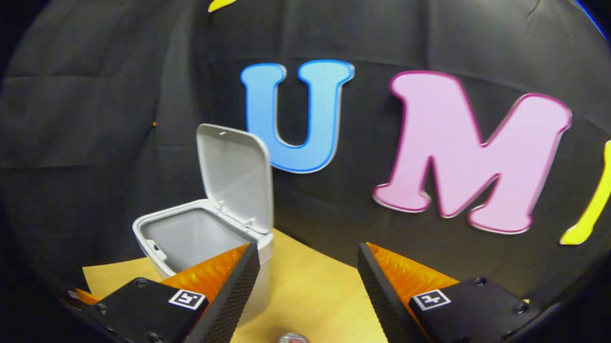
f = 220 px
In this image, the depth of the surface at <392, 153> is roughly 38.7 cm.
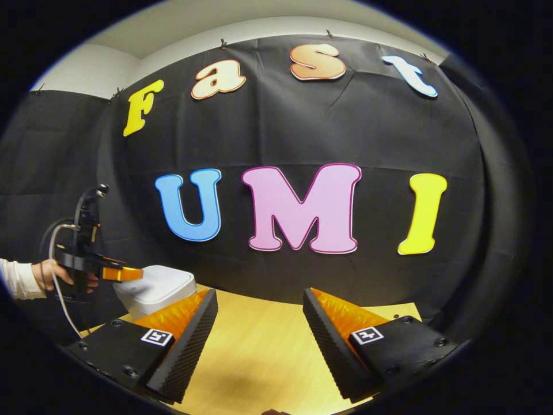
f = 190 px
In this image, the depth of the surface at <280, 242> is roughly 58.4 cm.
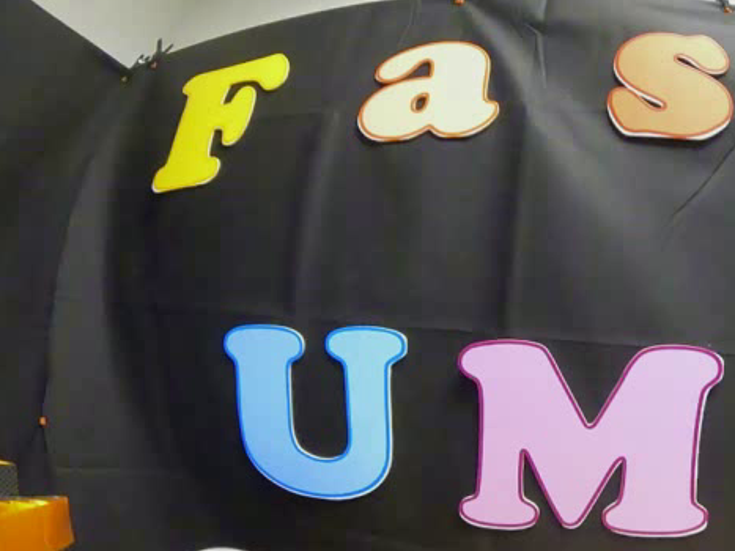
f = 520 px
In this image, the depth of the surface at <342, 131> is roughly 84.1 cm.
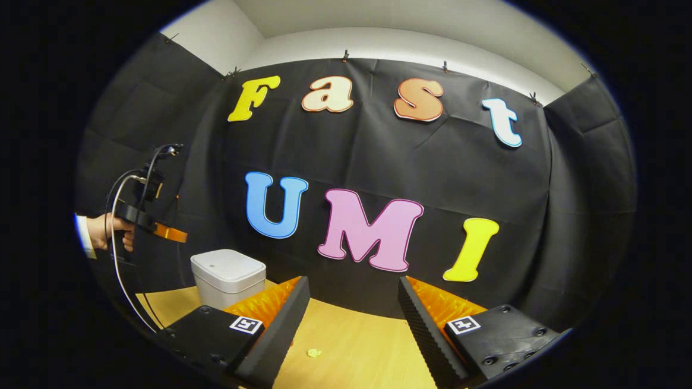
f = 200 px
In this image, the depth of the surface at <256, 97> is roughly 83.3 cm.
